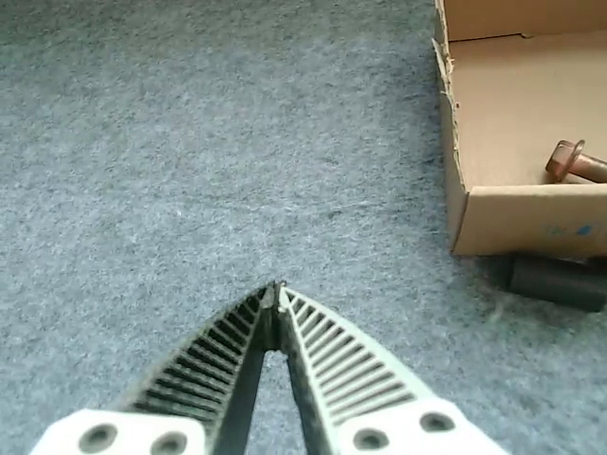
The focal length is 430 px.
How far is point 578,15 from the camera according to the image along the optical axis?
0.24 meters

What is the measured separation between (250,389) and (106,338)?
0.14m

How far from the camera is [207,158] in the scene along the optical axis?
10.32 inches

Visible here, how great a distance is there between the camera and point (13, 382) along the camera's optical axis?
0.21m

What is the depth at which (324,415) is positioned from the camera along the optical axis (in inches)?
3.22

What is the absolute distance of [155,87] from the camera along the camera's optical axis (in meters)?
0.31

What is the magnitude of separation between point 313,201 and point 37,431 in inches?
6.70

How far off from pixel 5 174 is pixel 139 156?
10.3 centimetres

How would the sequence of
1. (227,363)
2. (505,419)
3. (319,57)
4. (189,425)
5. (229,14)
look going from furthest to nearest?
(229,14) > (319,57) > (505,419) > (227,363) > (189,425)

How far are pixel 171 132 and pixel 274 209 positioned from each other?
0.331ft

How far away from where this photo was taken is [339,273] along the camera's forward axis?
8.07 inches

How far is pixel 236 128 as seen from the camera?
270 millimetres

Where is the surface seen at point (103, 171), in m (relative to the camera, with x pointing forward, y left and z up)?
(0.275, 0.128, 0.036)

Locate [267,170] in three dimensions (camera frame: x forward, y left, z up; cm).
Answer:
(24.7, 2.1, 3.3)

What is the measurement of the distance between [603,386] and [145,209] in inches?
9.25

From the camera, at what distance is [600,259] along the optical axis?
0.18 metres

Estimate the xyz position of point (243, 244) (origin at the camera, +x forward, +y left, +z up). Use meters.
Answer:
(0.225, 0.032, -0.009)

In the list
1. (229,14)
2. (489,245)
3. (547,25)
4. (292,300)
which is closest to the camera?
(292,300)

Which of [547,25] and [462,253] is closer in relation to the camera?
[462,253]

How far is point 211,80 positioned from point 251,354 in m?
0.24

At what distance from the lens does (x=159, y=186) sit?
0.26 metres

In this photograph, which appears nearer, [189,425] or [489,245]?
[189,425]
